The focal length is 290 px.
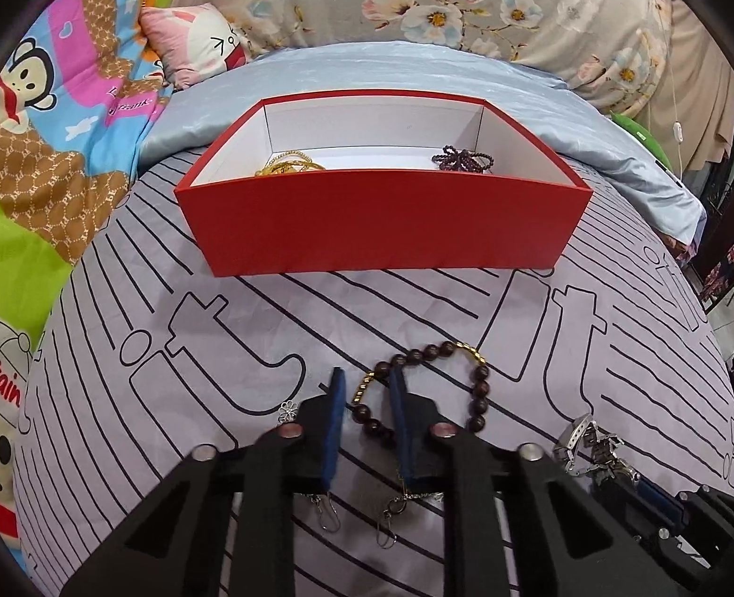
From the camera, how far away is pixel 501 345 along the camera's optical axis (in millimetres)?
137

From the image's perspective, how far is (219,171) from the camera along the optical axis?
15.9 centimetres

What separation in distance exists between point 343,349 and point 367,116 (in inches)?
9.09

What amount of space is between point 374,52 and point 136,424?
1.01 metres

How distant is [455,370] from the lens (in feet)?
0.43

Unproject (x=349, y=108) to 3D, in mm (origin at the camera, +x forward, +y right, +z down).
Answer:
(239, -17, -184)

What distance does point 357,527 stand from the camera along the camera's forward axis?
0.293 ft

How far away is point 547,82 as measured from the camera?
702mm

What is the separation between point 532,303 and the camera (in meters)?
0.15

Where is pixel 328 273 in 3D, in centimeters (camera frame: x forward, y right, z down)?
(16.4, -2.2, -1.4)

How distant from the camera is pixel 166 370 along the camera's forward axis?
0.411 feet

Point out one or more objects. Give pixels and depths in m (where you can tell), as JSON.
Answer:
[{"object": "cartoon blanket", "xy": [60, 135]}, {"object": "pale blue quilt", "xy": [413, 70], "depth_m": 0.468}, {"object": "pink pillow", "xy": [201, 36]}, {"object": "open red box", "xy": [379, 220], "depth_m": 0.136}, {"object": "dark-beaded bracelet", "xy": [479, 399]}, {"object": "dark purple bracelet", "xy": [462, 159]}]

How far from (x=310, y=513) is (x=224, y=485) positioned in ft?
0.17

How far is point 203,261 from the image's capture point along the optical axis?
0.569 feet

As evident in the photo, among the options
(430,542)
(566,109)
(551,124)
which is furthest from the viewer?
(566,109)

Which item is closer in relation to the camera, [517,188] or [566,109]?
[517,188]

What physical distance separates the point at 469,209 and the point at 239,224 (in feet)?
0.38

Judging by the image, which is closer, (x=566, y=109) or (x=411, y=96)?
(x=411, y=96)
